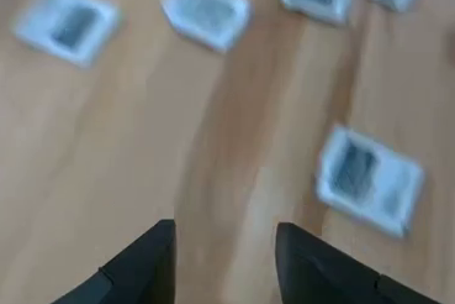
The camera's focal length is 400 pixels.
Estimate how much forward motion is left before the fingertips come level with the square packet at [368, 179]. 5.3 inches
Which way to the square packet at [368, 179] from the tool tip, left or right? right
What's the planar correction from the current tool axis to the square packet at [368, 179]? right: 3.7 inches, then down: 1.2 inches
